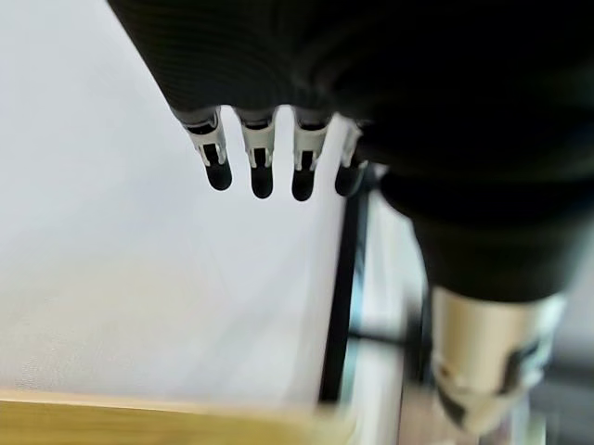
<question>What's the depth to point 397,405? In cm, please.</question>
<answer>25.0 centimetres</answer>
<question>farther from camera: point 96,407 or point 150,334?</question>
<answer>point 150,334</answer>
<question>How do point 369,421 and point 453,373 compare, which is closer to the camera?</question>
<answer>point 453,373</answer>
<question>Point 498,322 to point 96,407, how far? In cm, please.</question>
<answer>14.8 centimetres</answer>
<question>Give the depth of point 456,355 relative to the camera. In cm, please.</question>
<answer>9.3 centimetres</answer>
<question>How far does the camera sit from point 498,322? In cm, please.</question>
<answer>7.8 centimetres</answer>
